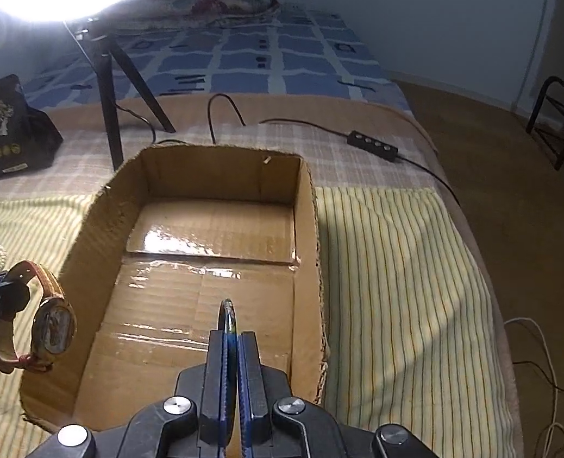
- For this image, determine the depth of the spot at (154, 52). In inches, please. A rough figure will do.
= 30
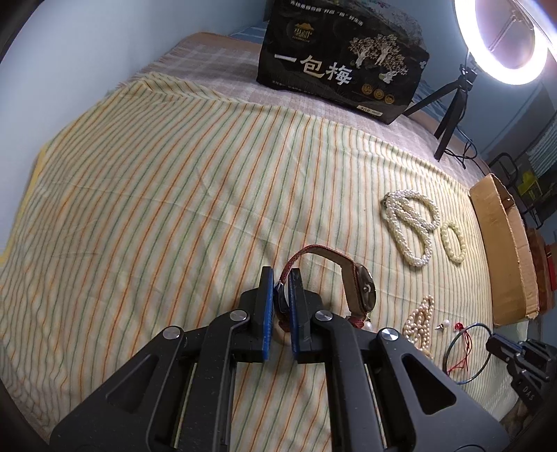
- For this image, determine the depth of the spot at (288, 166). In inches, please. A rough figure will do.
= 7
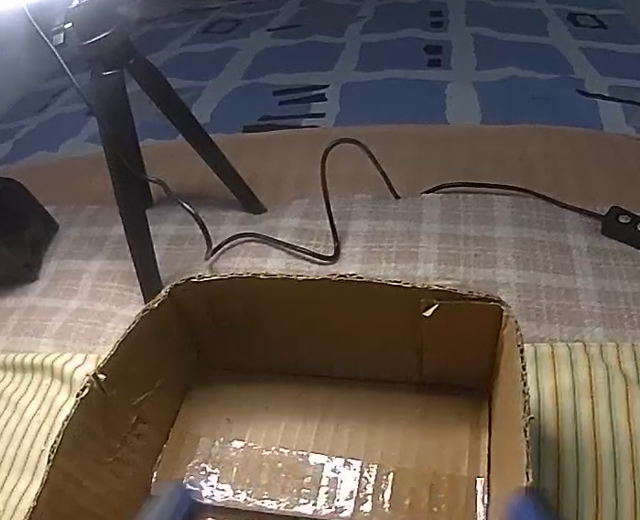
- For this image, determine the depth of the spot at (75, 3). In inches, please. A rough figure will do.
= 12
